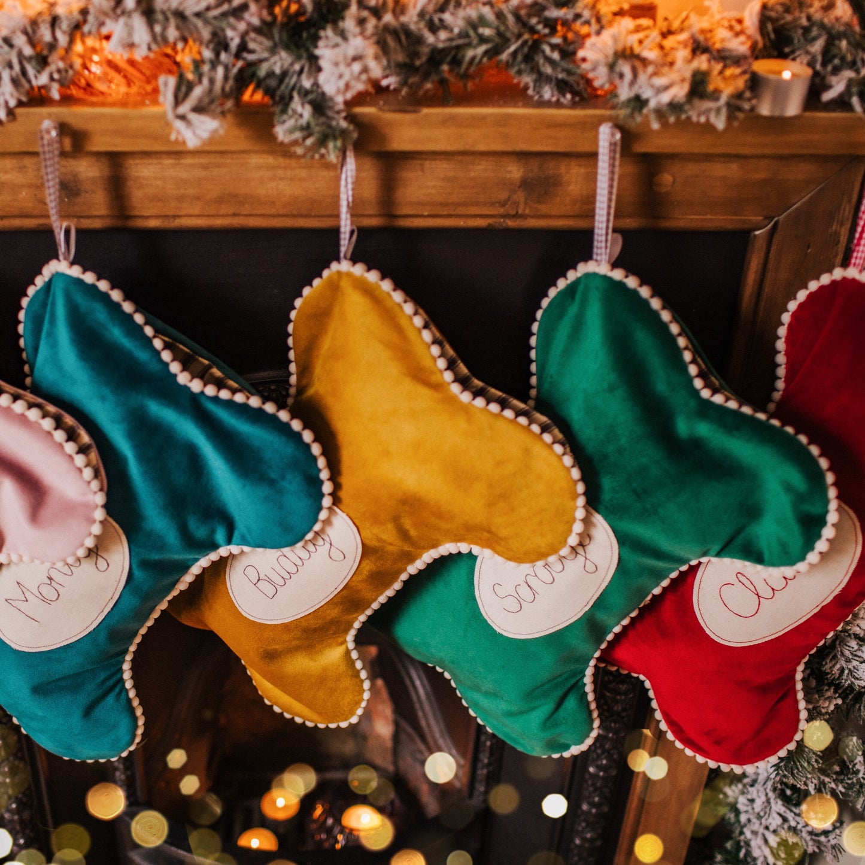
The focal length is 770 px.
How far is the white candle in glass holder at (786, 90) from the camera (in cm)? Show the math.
Endpoints: (752, 70), (812, 70)
Actual size ≈ 5.0 cm
Size in the image = 812 - 752 = 60 px
Distance = focal length × actual size / size in the image = 770 × 5.0 / 60 = 64.2 cm
